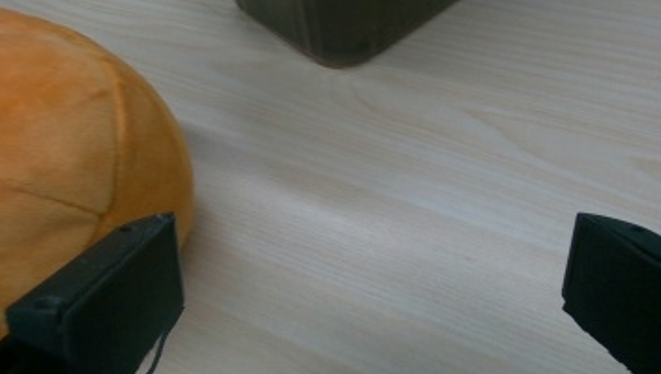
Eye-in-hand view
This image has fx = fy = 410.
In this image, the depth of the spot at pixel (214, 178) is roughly 0.215 m.
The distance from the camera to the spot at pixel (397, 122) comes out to 0.227 m.
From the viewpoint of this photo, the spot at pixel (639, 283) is 0.069 m away.
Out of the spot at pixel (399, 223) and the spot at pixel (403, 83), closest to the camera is the spot at pixel (399, 223).
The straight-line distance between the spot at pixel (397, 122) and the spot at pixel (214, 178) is 0.104 m.
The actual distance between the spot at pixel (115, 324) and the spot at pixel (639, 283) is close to 0.089 m.
